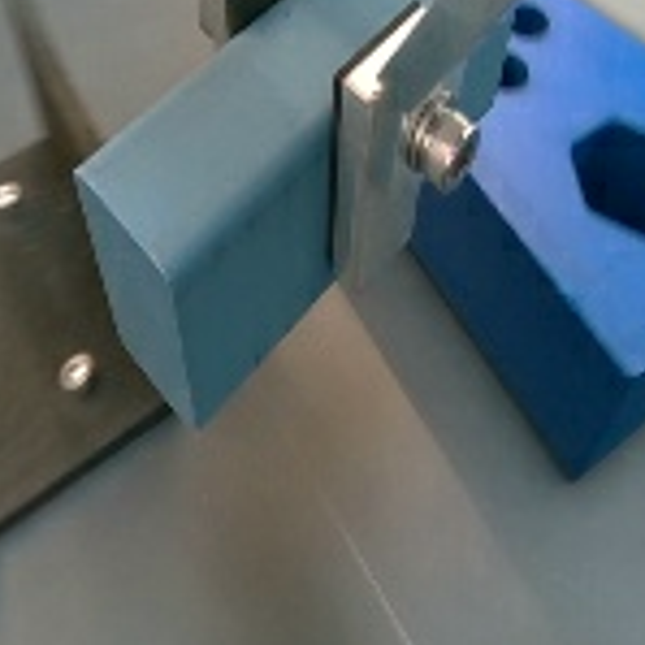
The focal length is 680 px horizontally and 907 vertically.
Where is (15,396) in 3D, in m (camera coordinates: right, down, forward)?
(-0.107, 0.019, 0.228)

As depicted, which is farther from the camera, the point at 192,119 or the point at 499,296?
the point at 499,296

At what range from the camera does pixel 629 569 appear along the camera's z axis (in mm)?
221

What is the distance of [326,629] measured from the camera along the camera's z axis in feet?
0.677

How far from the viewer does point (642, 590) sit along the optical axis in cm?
21.8

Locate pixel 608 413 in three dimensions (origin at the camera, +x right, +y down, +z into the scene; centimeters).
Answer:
(8.5, 2.0, 20.6)

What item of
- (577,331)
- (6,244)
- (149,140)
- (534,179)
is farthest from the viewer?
(6,244)

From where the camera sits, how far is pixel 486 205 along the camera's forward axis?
0.224m

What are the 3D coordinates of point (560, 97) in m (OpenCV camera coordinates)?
(0.085, -0.060, 0.245)

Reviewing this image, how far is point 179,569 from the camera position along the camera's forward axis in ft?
0.697

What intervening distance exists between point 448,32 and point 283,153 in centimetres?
3.1

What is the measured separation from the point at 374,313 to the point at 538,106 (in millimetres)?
81

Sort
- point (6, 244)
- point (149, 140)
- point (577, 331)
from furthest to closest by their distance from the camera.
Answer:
point (6, 244), point (577, 331), point (149, 140)

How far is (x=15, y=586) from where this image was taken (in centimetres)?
20.6

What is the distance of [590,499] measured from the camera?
23.1 centimetres

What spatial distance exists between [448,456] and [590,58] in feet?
0.407

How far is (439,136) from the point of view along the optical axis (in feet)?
0.390

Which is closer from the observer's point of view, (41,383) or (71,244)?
(41,383)

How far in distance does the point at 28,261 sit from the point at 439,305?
0.160m

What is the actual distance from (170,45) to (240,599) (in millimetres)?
211

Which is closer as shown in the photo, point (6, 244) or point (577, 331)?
point (577, 331)

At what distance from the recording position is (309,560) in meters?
0.216

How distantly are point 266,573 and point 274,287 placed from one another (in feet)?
0.340
